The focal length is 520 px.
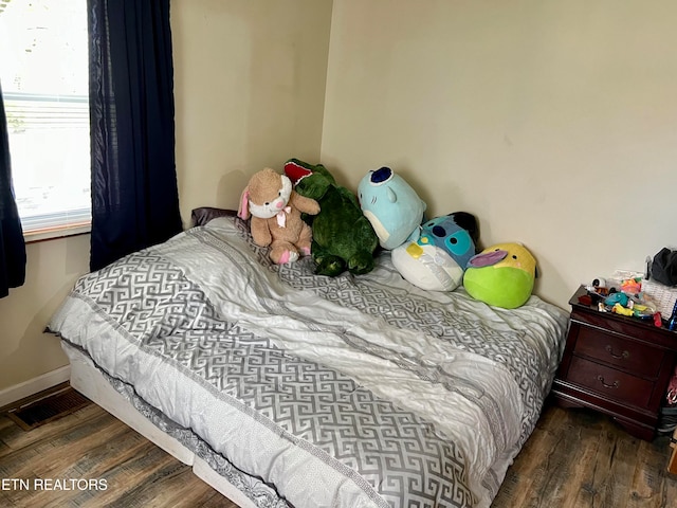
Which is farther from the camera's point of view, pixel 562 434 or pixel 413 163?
pixel 413 163

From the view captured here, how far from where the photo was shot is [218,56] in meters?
2.53

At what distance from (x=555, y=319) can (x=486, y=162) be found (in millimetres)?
892

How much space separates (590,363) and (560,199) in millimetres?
815

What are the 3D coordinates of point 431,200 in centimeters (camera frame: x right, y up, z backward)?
(54, 31, -300)

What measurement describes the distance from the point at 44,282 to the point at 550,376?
226 centimetres

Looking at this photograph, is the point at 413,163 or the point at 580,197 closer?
the point at 580,197

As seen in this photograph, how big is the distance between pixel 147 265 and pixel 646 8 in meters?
2.41

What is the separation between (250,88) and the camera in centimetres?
273

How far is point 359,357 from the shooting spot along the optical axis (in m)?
1.90

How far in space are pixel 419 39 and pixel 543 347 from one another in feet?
5.77

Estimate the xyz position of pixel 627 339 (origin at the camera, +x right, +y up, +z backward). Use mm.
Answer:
(1260, -371, -2252)

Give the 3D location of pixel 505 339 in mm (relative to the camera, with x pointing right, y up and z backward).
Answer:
(709, -362, -2199)

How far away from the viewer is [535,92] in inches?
102

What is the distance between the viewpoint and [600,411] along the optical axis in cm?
238

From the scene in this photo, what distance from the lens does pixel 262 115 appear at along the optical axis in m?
2.85

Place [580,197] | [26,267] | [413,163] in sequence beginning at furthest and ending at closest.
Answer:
[413,163], [580,197], [26,267]

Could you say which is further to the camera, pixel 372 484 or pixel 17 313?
pixel 17 313

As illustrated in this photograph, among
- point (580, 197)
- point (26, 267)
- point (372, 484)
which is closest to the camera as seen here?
point (372, 484)

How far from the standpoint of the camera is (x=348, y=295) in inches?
94.7

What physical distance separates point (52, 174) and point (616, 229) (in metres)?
2.53

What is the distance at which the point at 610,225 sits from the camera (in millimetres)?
2498

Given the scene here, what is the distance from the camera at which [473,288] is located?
2594 mm
